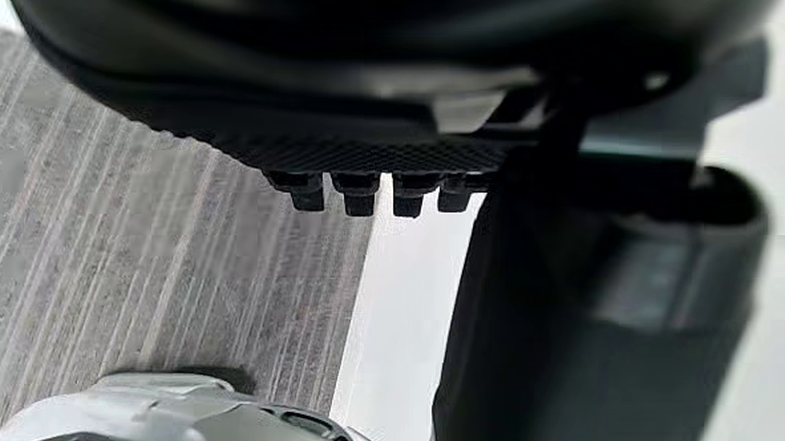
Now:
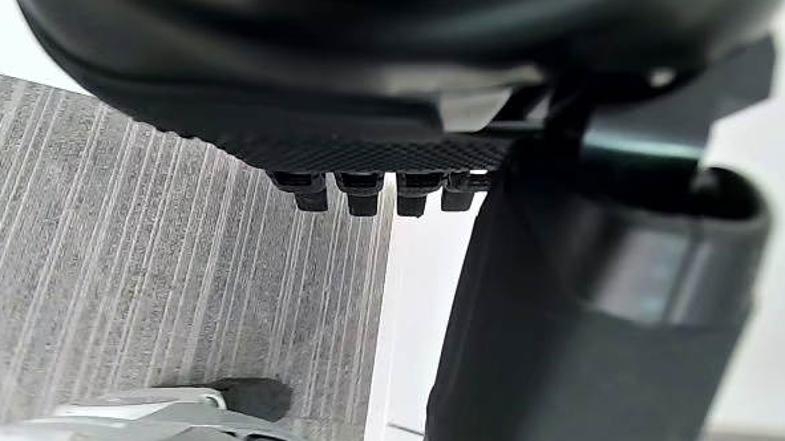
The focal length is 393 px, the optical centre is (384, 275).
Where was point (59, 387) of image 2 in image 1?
[12, 360]
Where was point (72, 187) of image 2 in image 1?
[40, 149]
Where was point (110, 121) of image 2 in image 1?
hidden
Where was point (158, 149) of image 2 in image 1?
hidden
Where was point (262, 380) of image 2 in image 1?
[225, 370]
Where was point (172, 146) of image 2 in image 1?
hidden
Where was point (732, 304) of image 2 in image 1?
on the gripper
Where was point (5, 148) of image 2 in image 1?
out of view
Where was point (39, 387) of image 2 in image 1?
out of view
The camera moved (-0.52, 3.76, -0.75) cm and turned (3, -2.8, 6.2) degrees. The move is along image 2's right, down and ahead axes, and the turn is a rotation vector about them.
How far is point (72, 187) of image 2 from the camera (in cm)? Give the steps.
In image 1: (40, 149)
Lens distortion: small
Without the rotation = (40, 149) rotated by (-3, 2.8, -6.2) degrees = (67, 211)
Parallax in y = 211 - 187 = 24 px
Pixels from centre = 211 - 275 = -64 px
Depth = (focal length · move down - pixels from centre · move ahead) / parallax = (393 · 3.76 - (-64) · (-0.75)) / 24 = (1477.68 - 48) / 24 = 1429.68 / 24 = 59.6 cm
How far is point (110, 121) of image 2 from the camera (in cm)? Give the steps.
In image 1: hidden, so can't triangulate
Estimated depth ≈ 63.4 cm
